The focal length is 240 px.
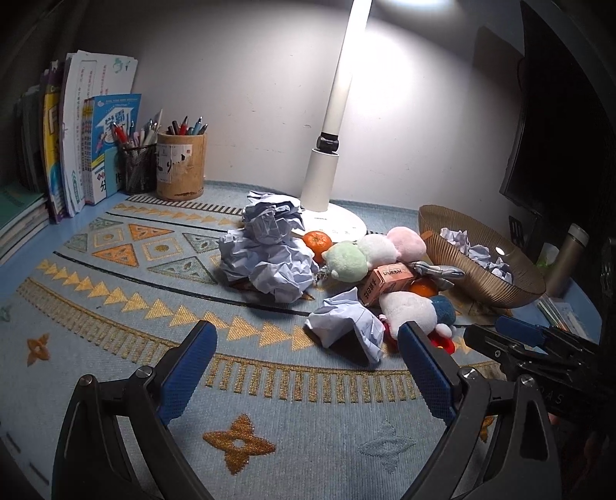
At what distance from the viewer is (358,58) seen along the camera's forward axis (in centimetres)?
31.3

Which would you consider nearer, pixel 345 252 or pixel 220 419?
pixel 220 419

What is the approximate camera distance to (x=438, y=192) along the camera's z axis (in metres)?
0.448

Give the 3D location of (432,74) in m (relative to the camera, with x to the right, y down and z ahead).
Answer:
(0.253, -0.363, 0.311)

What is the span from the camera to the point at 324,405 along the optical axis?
14.5 cm

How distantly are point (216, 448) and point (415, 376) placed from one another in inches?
4.83

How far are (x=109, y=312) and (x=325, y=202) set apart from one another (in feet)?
1.141

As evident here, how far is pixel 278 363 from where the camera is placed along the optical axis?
169 millimetres

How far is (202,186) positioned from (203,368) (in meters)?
0.396

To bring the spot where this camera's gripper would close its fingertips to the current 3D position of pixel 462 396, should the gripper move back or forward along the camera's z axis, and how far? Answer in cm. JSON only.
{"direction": "back", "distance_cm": 7.4}

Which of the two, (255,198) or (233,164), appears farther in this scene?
(233,164)

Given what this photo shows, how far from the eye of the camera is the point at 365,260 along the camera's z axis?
243 mm

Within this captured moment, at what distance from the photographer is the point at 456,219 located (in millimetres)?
420

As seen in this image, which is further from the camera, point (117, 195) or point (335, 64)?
point (117, 195)

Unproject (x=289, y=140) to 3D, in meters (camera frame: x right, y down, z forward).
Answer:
(-0.030, -0.219, 0.407)

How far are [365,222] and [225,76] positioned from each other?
1.304ft

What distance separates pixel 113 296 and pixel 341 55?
1.413ft

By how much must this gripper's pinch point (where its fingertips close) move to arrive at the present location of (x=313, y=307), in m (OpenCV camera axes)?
(0.009, 0.015, 0.100)

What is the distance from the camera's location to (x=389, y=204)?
0.469 meters

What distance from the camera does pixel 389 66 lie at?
0.316 m

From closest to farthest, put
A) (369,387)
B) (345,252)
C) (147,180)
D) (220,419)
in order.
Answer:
(220,419) < (369,387) < (345,252) < (147,180)

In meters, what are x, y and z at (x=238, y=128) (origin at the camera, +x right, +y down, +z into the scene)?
(-0.128, -0.247, 0.393)

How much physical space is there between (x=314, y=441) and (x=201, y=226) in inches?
11.87

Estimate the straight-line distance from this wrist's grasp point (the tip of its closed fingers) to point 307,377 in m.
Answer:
0.065

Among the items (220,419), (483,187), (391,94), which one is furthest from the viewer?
(483,187)

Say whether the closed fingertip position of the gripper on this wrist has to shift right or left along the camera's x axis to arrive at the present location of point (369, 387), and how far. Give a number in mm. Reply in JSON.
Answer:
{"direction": "right", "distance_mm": 50}

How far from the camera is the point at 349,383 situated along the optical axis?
163 millimetres
